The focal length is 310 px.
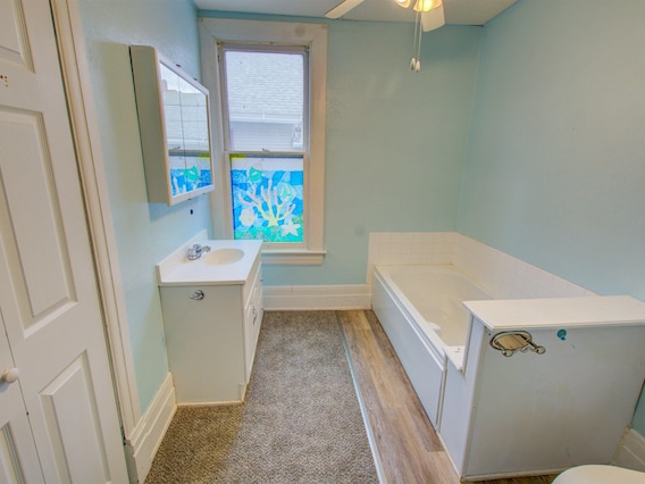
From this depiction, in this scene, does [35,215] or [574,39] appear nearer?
[35,215]

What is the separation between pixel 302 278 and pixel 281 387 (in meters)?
1.14

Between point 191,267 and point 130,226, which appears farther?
point 191,267

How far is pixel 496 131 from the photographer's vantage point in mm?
2382

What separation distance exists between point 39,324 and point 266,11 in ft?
8.30

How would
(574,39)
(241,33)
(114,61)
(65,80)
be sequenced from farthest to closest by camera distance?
(241,33)
(574,39)
(114,61)
(65,80)

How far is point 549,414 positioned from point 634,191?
1091mm

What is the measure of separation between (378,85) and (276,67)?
0.87 metres

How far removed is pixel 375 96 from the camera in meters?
2.62

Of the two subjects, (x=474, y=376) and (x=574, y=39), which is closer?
(x=474, y=376)

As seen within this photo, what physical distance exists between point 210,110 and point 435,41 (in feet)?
6.27

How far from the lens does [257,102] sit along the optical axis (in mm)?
2632

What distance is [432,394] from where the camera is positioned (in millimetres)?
1727

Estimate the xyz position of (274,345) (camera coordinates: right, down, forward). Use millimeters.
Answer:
(-380, 821, 2434)

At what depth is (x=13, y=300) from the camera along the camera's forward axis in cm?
81

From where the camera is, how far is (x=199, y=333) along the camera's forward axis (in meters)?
1.75

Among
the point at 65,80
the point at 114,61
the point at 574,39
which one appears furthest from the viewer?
the point at 574,39

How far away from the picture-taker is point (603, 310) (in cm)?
134

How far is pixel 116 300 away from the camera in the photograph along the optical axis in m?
1.25

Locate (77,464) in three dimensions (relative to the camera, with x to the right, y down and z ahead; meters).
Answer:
(-0.83, 0.75, 1.04)

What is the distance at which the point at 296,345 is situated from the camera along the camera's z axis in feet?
8.02

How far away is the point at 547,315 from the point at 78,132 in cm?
192

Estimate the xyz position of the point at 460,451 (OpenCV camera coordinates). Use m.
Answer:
(0.64, 0.97, 1.43)
